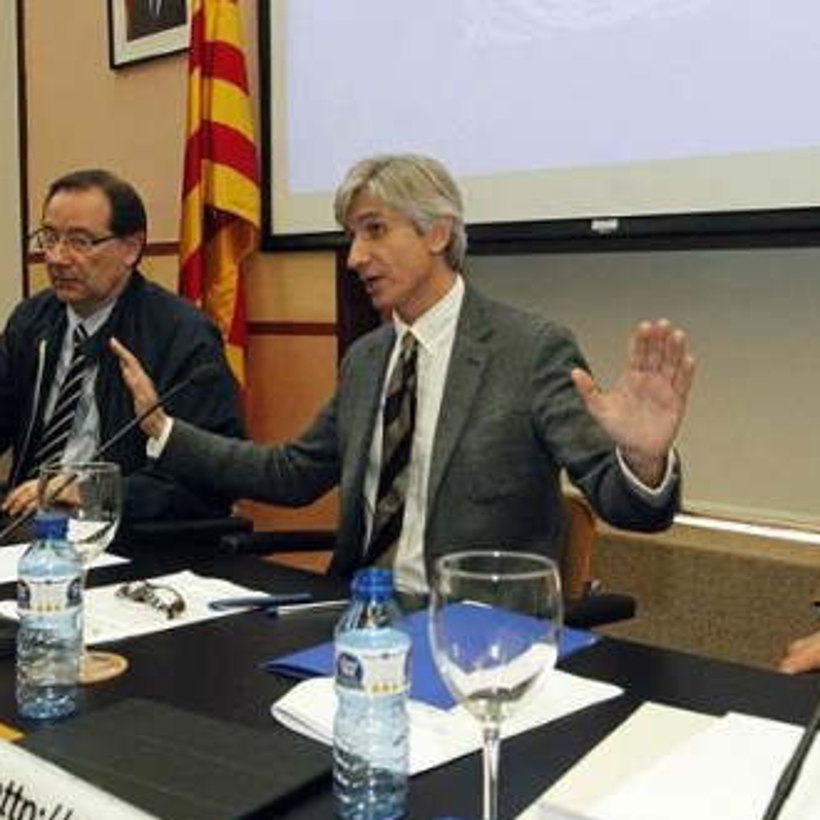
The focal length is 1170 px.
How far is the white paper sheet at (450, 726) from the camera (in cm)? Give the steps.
Opposite edges: (272, 704), (620, 695)
True span: about 32.5 cm
Apparent span = sqrt((620 - 272)^2 + (704 - 695)^2) = 348 px
Distance from the camera = focal length * true span / apparent span = 1170 * 32.5 / 348 = 109.3 cm
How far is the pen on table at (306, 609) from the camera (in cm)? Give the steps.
Opposite edges: (264, 612), (349, 602)
True span: about 10.9 cm
Apparent span = sqrt((349 - 264)^2 + (612 - 602)^2) = 86 px
Distance from the camera = focal length * true span / apparent span = 1170 * 10.9 / 86 = 148.3 cm
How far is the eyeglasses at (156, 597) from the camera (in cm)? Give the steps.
Opposite edges: (124, 584), (184, 611)
True span: about 8.5 cm
Apparent span = sqrt((184 - 124)^2 + (611 - 584)^2) = 66 px
Distance from the camera = focal length * true span / apparent span = 1170 * 8.5 / 66 = 150.7 cm
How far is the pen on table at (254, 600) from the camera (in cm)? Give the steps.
Opposite edges: (208, 603), (313, 600)
True span: about 13.5 cm
Apparent span = sqrt((313 - 208)^2 + (603 - 600)^2) = 105 px
Distance from the camera = focal length * true span / apparent span = 1170 * 13.5 / 105 = 150.4 cm
